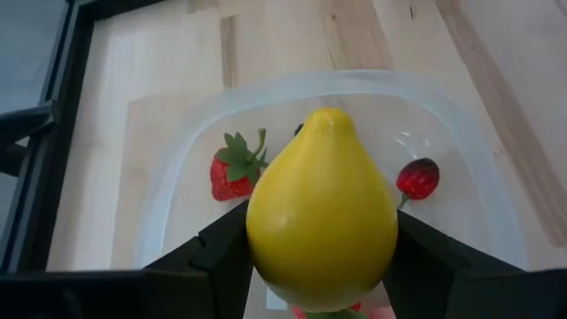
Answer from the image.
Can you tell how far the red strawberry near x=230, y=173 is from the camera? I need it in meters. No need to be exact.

It's roughly 0.16 meters from the lens.

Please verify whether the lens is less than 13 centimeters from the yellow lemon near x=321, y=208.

Yes.

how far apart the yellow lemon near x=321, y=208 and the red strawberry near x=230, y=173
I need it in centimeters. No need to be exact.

Estimated: 9 centimeters.

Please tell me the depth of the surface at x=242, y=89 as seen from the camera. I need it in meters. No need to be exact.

Looks like 0.22 meters.

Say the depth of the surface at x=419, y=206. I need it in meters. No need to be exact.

I'd say 0.16 meters.

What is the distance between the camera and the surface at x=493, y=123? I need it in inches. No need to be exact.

The depth is 7 inches.

